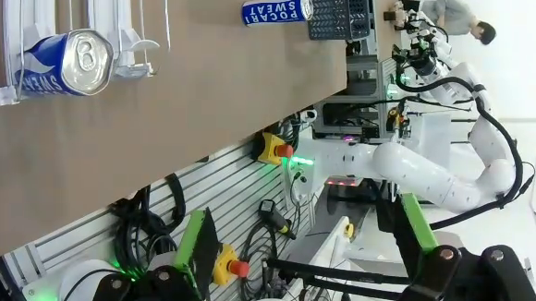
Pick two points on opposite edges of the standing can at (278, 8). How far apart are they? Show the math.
Actual span: about 14.1 cm
Edge pixels: (241, 12), (313, 6)
Span in pixels = sqrt((313 - 241)^2 + (12 - 6)^2) = 72 px
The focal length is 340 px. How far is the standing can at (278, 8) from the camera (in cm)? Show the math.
Distance from the camera = focal length * actual span / span in pixels = 340 * 14.1 / 72 = 66.6 cm
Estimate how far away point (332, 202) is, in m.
3.622
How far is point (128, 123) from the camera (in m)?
0.414
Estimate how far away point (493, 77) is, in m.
3.721
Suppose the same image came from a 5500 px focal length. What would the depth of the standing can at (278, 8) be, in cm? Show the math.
Distance from the camera = focal length * actual span / span in pixels = 5500 * 14.1 / 72 = 1077.1 cm
